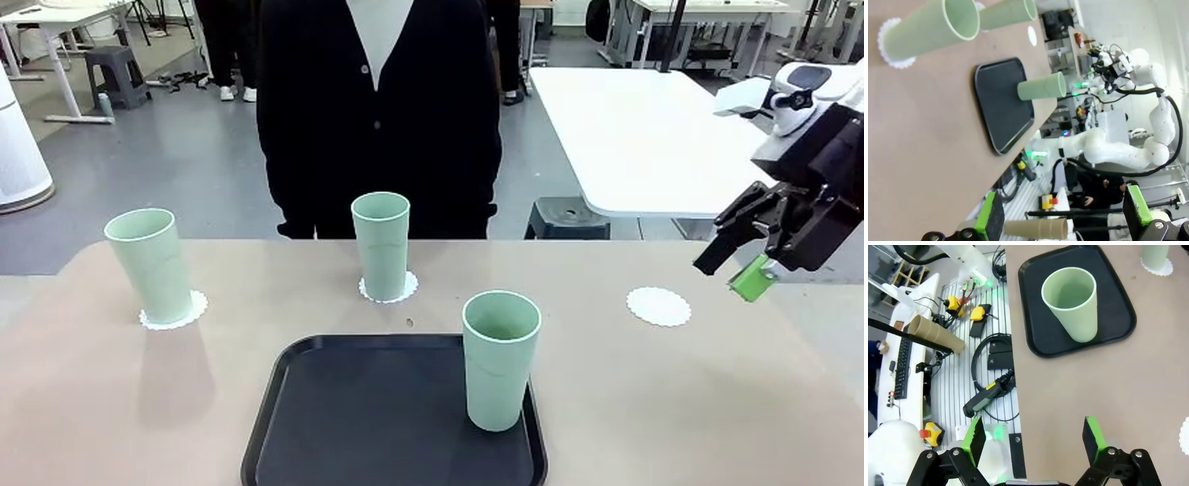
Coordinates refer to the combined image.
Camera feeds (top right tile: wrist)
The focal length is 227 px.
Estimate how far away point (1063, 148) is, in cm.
114.7
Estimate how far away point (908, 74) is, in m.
0.36
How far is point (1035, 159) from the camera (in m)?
1.16
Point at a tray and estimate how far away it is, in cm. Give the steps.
Pixel: (1004, 102)
Endpoints: (995, 62), (1014, 143)
Size in the image = √((1014 - 995)² + (143 - 62)²) = 83 px
Actual size ≈ 26.1 cm
Depth = focal length · actual size / size in the image = 227 · 26.1 / 83 = 71.4 cm
